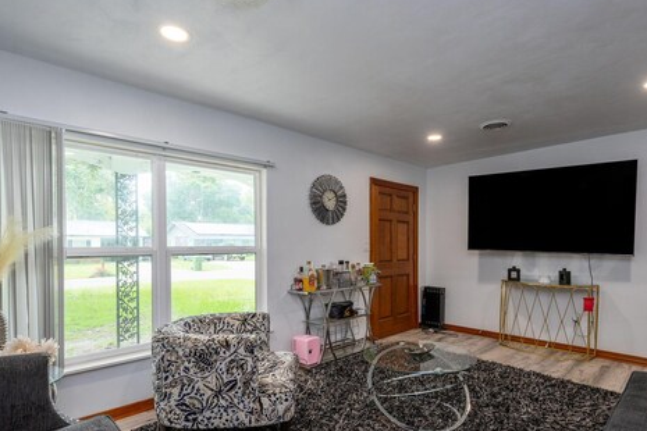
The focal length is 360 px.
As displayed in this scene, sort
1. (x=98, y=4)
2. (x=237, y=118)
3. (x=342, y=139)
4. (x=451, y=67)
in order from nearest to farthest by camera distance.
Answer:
(x=98, y=4) → (x=451, y=67) → (x=237, y=118) → (x=342, y=139)

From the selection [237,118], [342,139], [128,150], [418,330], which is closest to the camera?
[128,150]

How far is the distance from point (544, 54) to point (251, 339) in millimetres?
2448

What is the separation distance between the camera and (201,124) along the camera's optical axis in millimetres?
3205

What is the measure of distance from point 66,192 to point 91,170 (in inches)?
9.9

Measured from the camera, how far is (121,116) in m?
2.81

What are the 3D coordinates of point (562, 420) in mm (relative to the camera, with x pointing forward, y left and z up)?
(2288, -1673, -1434)

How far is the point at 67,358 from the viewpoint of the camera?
2.54 m

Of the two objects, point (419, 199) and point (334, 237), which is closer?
point (334, 237)

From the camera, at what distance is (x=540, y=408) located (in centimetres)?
248

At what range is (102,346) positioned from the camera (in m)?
2.73

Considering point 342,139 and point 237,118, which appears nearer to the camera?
point 237,118

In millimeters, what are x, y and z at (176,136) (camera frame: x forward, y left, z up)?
(3061, 1183, 619)

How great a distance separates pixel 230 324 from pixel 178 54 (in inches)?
70.8

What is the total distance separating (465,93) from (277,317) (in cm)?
264

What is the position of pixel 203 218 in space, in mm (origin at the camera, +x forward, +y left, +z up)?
(3301, 1060, -49)

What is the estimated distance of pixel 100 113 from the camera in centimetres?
272

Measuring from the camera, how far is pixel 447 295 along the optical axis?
201 inches

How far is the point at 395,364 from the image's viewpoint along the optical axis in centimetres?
248

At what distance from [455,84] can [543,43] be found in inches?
24.8

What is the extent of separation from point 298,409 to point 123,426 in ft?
4.00

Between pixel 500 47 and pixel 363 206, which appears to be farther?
pixel 363 206

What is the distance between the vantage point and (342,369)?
11.3 feet
